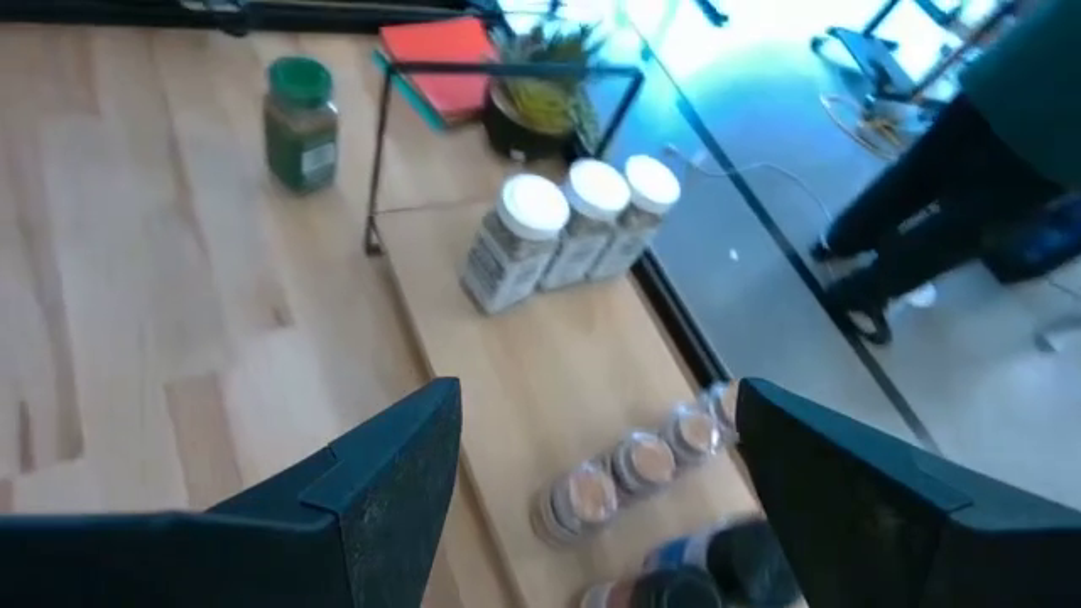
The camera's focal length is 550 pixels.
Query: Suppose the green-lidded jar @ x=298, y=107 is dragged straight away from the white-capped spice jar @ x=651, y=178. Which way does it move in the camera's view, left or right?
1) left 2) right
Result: 1
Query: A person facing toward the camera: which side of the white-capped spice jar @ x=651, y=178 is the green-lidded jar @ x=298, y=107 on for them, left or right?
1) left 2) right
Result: 2
